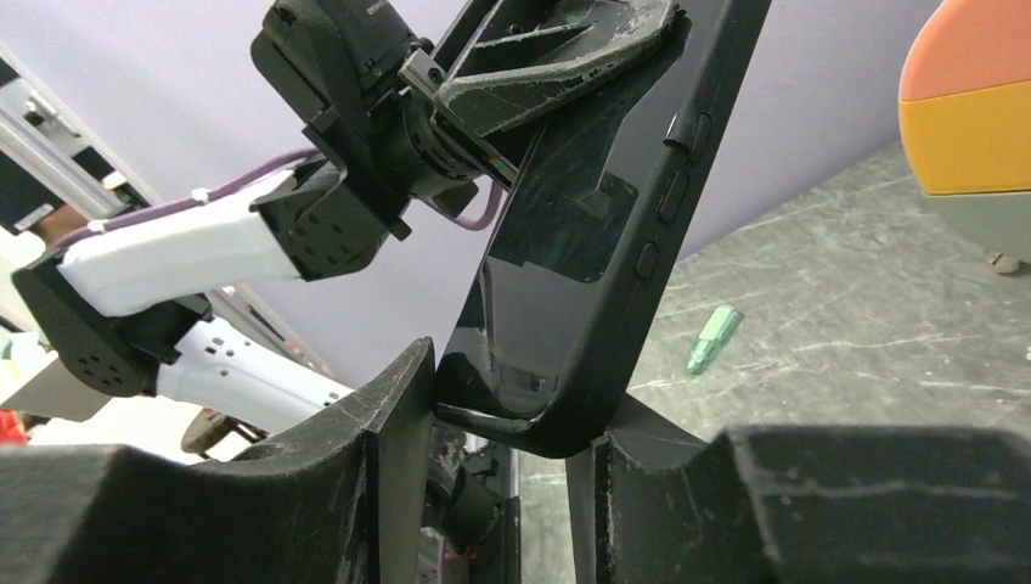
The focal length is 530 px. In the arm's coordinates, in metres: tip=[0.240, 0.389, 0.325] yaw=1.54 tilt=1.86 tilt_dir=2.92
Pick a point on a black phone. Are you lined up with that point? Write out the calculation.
Black phone: pixel (539, 359)
Going straight down, the gripper lands at: (504, 355)
Gap right in the picture: about 0.022 m
Gap up in the picture: about -0.038 m
Picture right, in the arm's axes = (cos(yaw), sin(yaw)) = (cos(1.54), sin(1.54)) = (0.031, 1.000)
Picture up, in the arm's axes = (-sin(yaw), cos(yaw)) = (-1.000, 0.031)
Move = gap right * picture right + gap up * picture up = 0.022 * (0.031, 1.000) + (-0.038) * (-1.000, 0.031) = (0.039, 0.021) m
New position = tip + move = (0.240, 0.389) + (0.039, 0.021) = (0.279, 0.410) m
Length of the move = sqrt(0.039^2 + 0.021^2) = 0.044 m
Lined up (within 0.02 m)? 0.044 >= 0.02, so no
